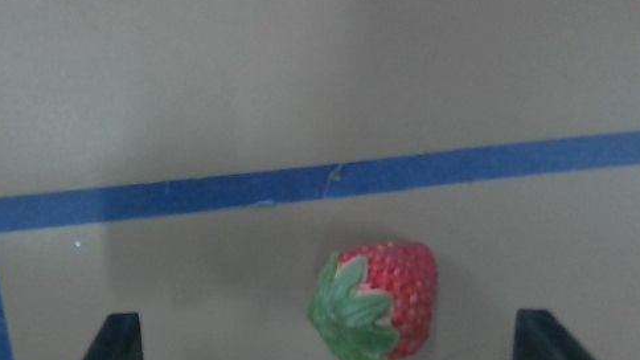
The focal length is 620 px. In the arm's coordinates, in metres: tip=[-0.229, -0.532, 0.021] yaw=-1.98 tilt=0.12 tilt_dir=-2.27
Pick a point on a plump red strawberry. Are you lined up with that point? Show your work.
Plump red strawberry: at (374, 293)
Spot straight below the gripper: (326, 329)
Error right in the picture: about 0.011 m
Error up in the picture: about 0.011 m
Picture right, in the arm's axes = (cos(yaw), sin(yaw)) = (cos(-1.98), sin(-1.98)) = (-0.398, -0.917)
Picture up, in the arm's axes = (-sin(yaw), cos(yaw)) = (0.917, -0.398)
Move = error right * picture right + error up * picture up = 0.011 * (-0.398, -0.917) + 0.011 * (0.917, -0.398) = (0.006, -0.014) m
Goal = tip + move = (-0.229, -0.532) + (0.006, -0.014) = (-0.223, -0.546) m
Distance to move = sqrt(0.006^2 + (-0.014)^2) = 0.015 m
Lined up (within 0.02 m)? 0.015 < 0.02, so yes
